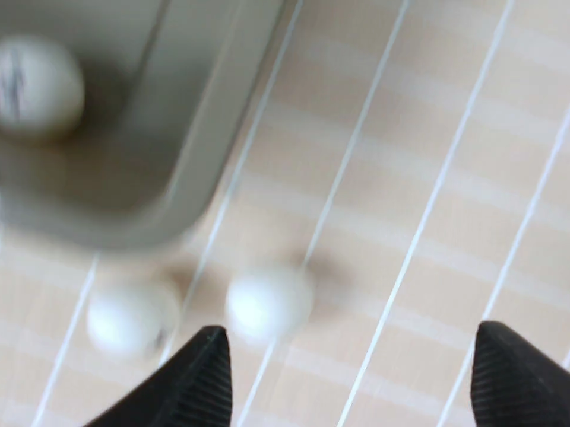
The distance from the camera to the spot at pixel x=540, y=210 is 10.0 inches.
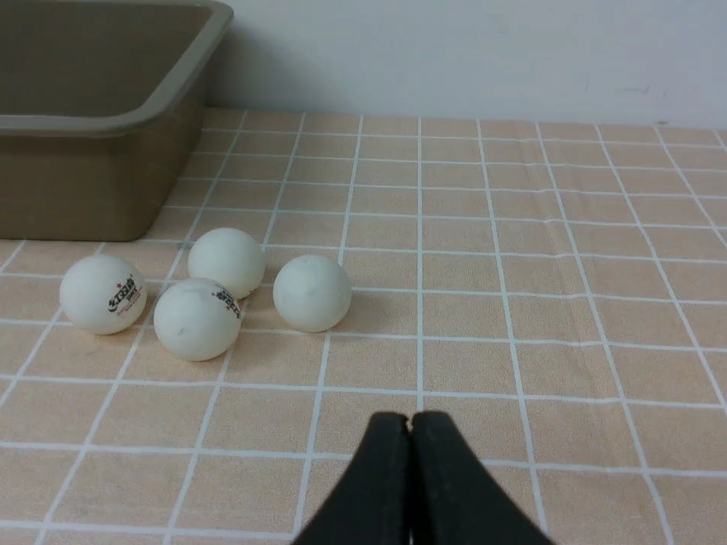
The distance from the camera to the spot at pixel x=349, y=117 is 22.7 inches.
